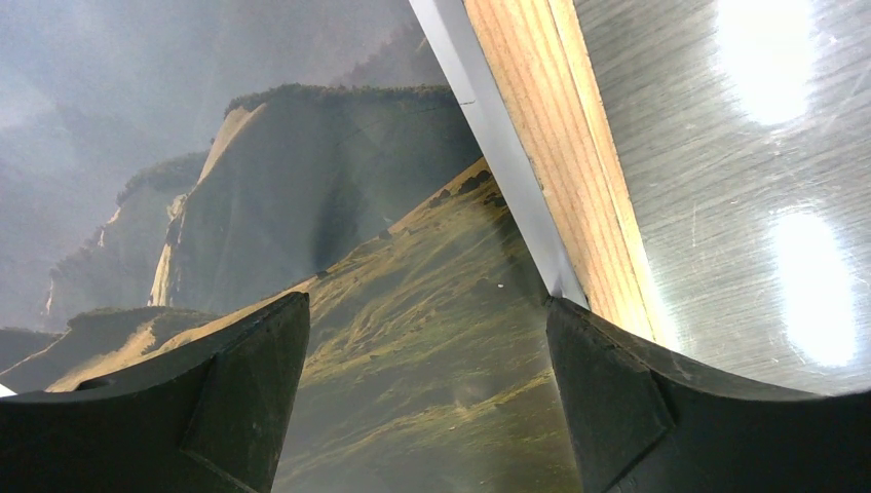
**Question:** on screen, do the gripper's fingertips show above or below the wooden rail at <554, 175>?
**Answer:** Below

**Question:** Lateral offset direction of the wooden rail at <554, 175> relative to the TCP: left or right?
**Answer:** Right

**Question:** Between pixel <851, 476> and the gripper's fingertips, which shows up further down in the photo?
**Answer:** Pixel <851, 476>

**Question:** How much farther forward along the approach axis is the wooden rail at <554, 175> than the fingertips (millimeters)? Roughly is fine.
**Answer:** 9mm

